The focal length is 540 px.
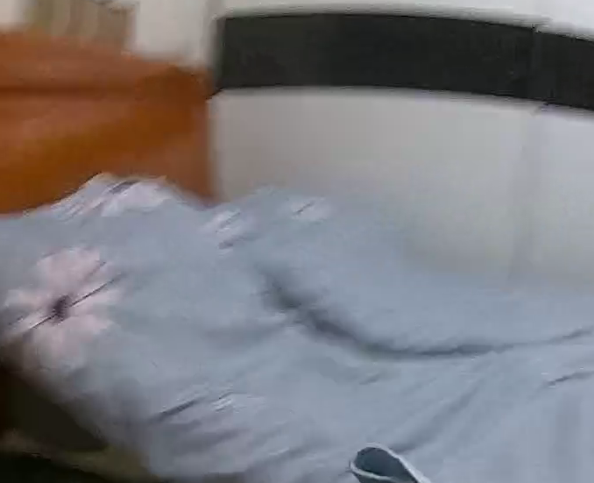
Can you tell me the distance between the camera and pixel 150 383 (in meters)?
0.554

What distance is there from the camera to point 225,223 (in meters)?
0.873

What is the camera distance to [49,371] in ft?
1.765

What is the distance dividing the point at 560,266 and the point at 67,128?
59.97 inches

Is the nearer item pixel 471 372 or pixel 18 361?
pixel 18 361

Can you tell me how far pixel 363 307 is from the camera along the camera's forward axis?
0.951 meters

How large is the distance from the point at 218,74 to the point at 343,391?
142.4cm

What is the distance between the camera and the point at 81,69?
973 millimetres

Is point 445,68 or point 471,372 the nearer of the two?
point 471,372

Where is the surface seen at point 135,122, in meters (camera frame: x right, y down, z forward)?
(-0.371, -0.277, 1.168)

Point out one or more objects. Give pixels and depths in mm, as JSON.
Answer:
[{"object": "quilt", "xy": [416, 372], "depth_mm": 770}]

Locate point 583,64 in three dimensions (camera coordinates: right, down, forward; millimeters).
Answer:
(898, -636, 1546)

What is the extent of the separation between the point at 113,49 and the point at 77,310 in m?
0.735

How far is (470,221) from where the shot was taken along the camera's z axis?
1710mm

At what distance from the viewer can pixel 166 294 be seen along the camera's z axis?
2.175 ft

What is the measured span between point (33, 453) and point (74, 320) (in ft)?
0.808

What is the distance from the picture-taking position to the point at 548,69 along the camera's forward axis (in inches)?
62.17

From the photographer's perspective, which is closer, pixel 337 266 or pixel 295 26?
pixel 337 266
